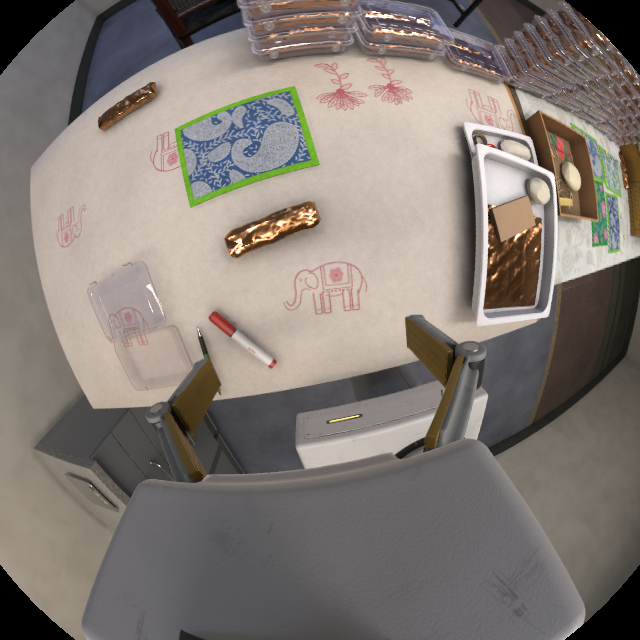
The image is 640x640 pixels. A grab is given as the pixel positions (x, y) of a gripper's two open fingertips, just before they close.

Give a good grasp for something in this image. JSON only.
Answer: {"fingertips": [[236, 346], [250, 331]]}

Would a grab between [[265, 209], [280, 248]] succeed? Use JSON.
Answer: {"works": true}

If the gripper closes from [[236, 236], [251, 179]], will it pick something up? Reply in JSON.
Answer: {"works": false, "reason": "finger_hits_object"}

